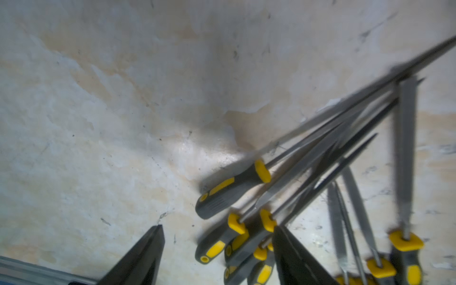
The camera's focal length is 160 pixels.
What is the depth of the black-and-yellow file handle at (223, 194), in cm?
11.8
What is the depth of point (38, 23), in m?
0.098
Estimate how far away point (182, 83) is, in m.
0.102
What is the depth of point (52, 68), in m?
0.108
